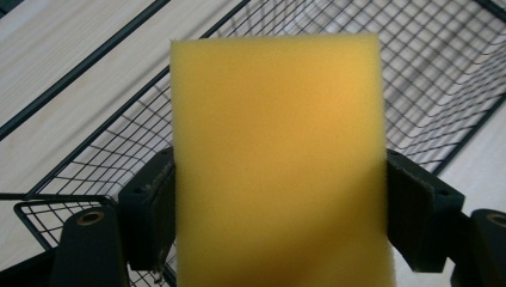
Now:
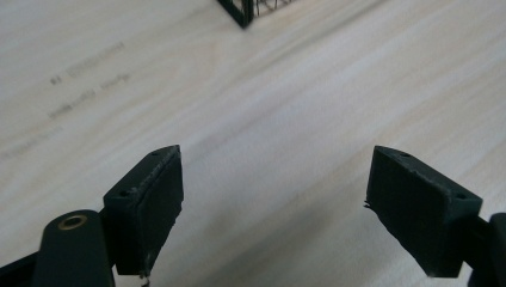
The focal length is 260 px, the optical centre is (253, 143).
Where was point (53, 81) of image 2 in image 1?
out of view
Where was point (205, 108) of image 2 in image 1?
out of view
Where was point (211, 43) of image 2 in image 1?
out of view
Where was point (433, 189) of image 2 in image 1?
on the gripper
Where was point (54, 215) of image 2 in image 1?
out of view
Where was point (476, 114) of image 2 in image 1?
out of view
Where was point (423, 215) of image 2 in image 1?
on the gripper
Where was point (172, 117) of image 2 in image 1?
out of view
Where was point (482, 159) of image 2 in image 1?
out of view
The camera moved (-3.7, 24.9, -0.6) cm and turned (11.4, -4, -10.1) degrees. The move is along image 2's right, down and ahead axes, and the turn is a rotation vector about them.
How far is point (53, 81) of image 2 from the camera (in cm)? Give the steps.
Match in image 1: out of view, so can't triangulate
Depth by eye ≈ 16.4 cm
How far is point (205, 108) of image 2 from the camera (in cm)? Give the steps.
Match in image 1: out of view, so can't triangulate
Depth by eye ≈ 15.0 cm
